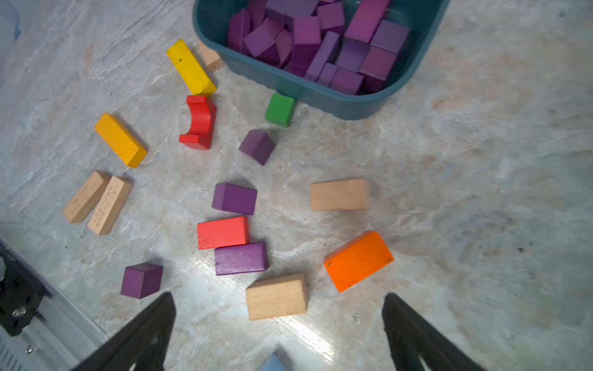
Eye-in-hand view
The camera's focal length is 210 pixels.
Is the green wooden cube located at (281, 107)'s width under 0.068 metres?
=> yes
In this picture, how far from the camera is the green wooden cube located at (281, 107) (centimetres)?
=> 25.9 centimetres
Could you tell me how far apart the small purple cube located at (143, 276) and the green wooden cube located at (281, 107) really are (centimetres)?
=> 25.3 centimetres
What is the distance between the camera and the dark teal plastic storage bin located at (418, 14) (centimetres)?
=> 22.1 centimetres
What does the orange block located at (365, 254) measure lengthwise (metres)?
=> 0.063 metres
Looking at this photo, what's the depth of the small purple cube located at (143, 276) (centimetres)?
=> 25.0 centimetres
